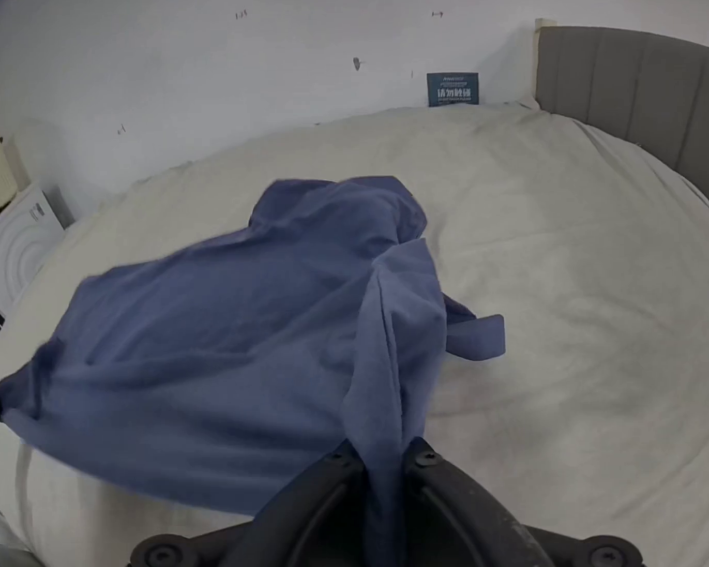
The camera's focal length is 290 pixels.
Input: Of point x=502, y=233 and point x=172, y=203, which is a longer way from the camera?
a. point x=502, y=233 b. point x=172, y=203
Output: b
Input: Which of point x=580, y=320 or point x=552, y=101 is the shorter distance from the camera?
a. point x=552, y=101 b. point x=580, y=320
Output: b
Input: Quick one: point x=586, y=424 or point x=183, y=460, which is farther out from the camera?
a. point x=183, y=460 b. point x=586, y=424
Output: a
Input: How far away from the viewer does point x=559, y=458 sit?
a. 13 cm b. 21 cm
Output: a
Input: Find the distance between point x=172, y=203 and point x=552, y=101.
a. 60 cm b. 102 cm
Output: b
